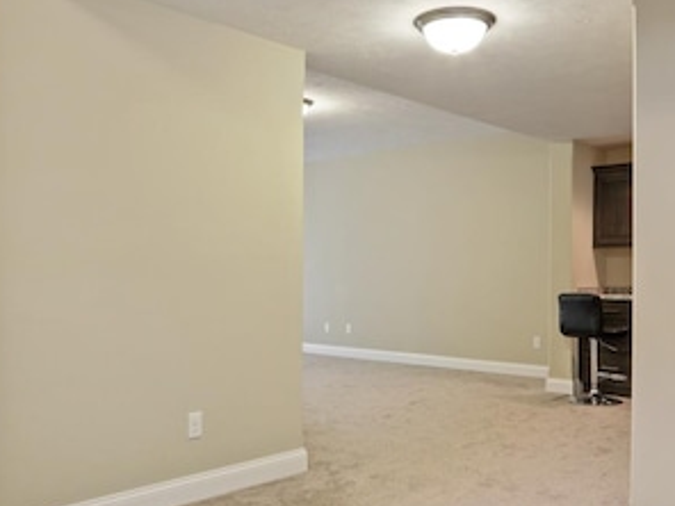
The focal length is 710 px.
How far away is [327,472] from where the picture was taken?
12.5 ft

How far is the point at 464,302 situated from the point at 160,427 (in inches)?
190

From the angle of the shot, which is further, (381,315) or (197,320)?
(381,315)

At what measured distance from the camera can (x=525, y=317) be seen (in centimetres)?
708

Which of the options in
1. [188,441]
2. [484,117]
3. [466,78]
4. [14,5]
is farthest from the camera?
[484,117]

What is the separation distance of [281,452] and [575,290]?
3733 millimetres

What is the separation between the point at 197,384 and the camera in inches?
134

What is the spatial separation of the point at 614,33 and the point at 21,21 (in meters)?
2.72

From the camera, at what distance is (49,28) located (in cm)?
290

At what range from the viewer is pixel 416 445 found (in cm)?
437

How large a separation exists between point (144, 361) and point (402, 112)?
3.78 metres

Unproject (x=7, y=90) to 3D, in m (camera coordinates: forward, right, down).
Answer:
(2.79, -1.26, -0.63)

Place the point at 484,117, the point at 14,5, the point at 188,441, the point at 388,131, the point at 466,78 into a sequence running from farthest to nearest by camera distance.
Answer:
the point at 388,131, the point at 484,117, the point at 466,78, the point at 188,441, the point at 14,5

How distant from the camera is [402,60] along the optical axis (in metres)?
4.02

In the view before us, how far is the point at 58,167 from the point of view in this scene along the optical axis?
2.94 meters

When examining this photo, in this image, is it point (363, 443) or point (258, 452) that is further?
point (363, 443)

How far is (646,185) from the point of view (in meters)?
2.71

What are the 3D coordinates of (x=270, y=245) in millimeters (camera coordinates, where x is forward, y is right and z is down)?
(3749, -349, -42)

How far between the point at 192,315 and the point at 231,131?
938 millimetres

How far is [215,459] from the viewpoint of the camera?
3456 mm

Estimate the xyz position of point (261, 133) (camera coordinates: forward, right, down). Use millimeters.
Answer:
(3697, -391, -623)

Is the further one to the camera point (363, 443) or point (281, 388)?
point (363, 443)

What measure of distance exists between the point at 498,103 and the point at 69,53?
3.09m
